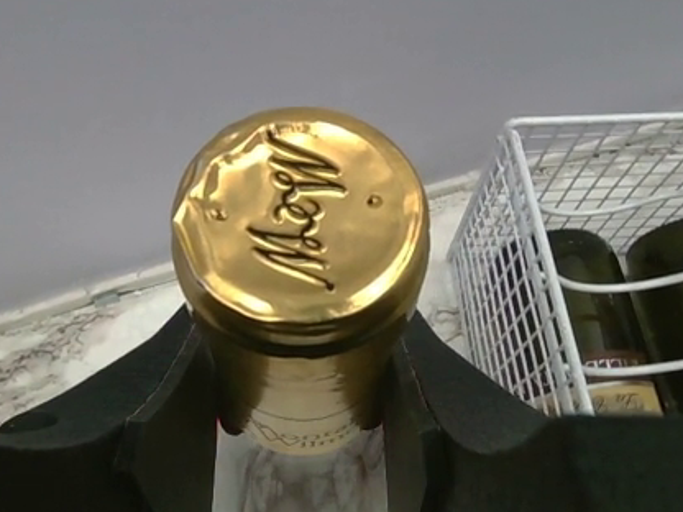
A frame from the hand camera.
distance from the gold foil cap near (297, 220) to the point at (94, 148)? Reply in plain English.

The distance from the gold foil cap near (297, 220) to the point at (94, 148) is 24.9 cm.

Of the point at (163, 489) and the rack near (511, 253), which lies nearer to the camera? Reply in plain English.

In the depth comparison of the point at (163, 489) and the rack near (511, 253), the closer one is the point at (163, 489).

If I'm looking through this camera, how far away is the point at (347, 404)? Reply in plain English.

Along the camera's viewing axis, the point at (347, 404) is 11.0 cm out.

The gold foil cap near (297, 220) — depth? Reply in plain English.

The gold foil cap near (297, 220) has a depth from the camera of 9.0 cm.

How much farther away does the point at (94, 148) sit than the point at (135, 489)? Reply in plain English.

The difference in camera distance, the point at (94, 148) minus the point at (135, 489), is 23.4 cm.

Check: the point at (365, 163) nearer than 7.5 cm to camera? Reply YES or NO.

NO.

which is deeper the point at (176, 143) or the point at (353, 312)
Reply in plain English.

In this photo, of the point at (176, 143) and the point at (353, 312), the more distant one is the point at (176, 143).

